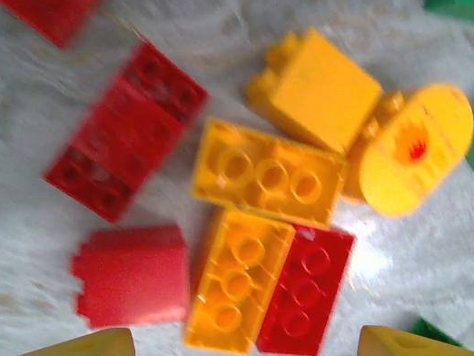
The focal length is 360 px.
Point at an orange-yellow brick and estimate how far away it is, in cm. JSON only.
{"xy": [246, 246], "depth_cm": 15.5}
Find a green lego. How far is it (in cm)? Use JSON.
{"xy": [423, 328], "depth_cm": 21.2}
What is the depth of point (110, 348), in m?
0.08
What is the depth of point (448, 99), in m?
0.15
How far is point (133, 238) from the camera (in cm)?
14.7
